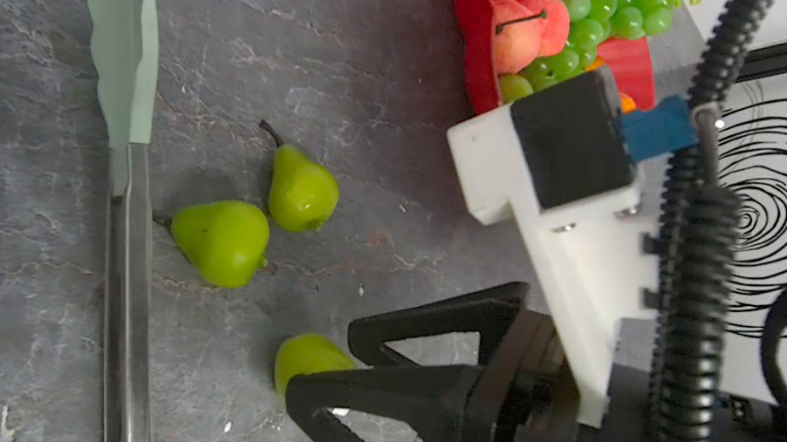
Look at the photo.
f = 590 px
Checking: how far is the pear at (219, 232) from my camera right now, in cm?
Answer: about 20.7 centimeters
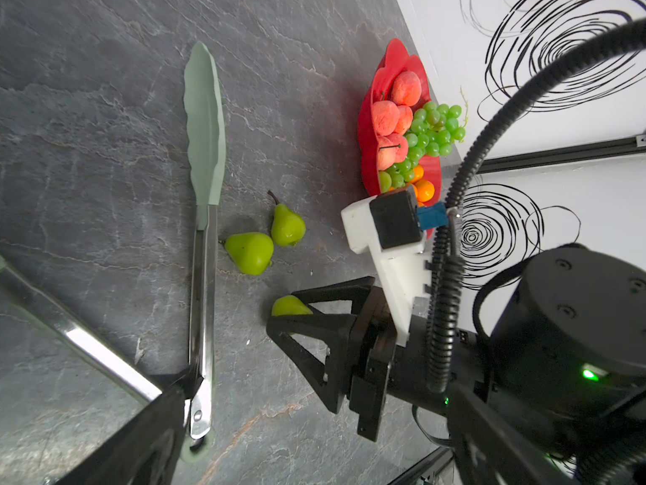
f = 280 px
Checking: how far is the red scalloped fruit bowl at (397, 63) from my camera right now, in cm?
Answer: about 37.7 centimeters
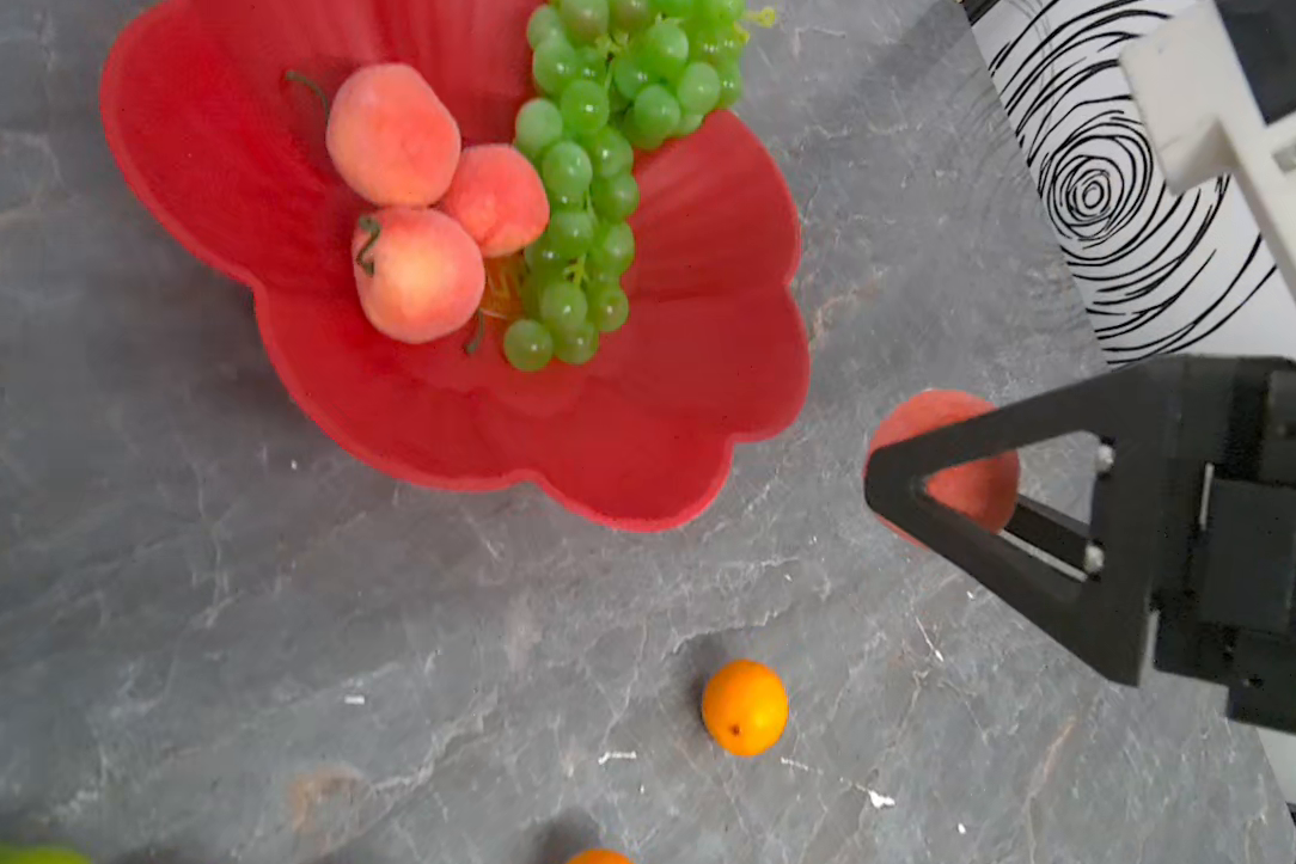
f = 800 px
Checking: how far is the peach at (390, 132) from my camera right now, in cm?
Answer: about 25.5 centimeters
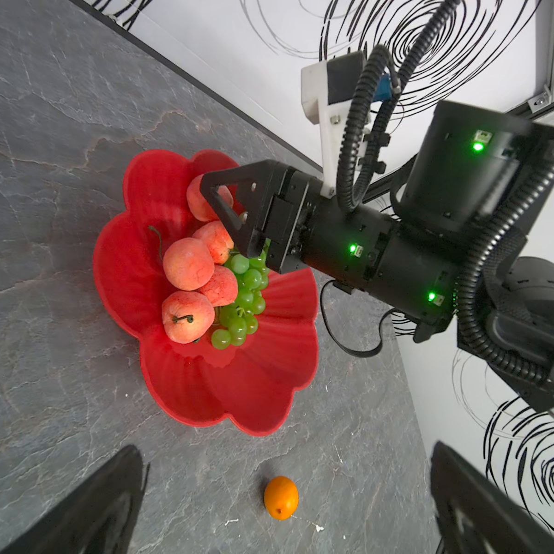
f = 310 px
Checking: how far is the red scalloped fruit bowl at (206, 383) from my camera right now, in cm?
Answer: about 26.7 centimeters
